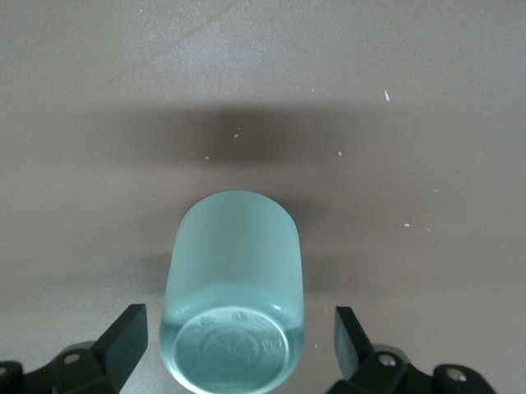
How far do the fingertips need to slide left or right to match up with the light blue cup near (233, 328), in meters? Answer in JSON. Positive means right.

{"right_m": -0.001}

